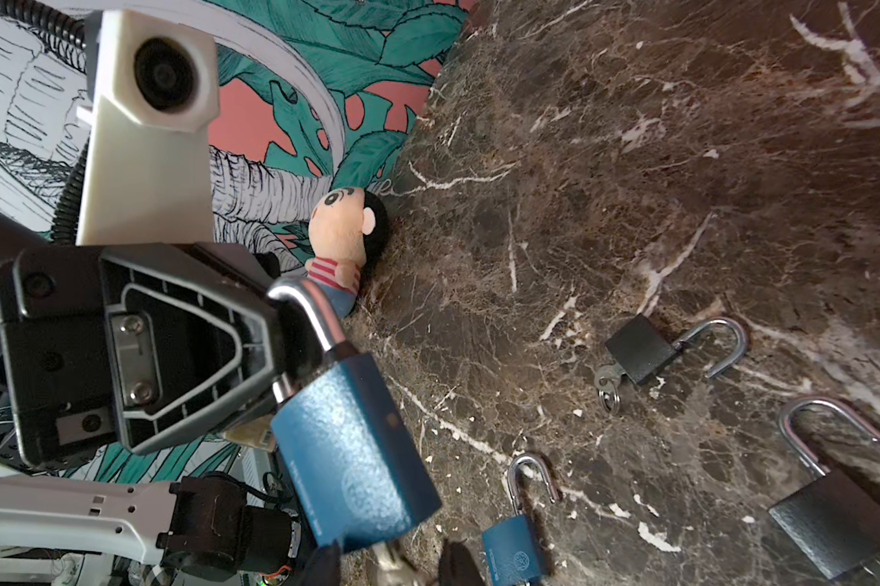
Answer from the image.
The correct sideways move for the gripper to avoid the blue padlock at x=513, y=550 is to the left.
Camera depth of the lock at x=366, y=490 relative to the blue padlock: closer.
Horizontal move in the image needed to bring the lock to the blue padlock: right.
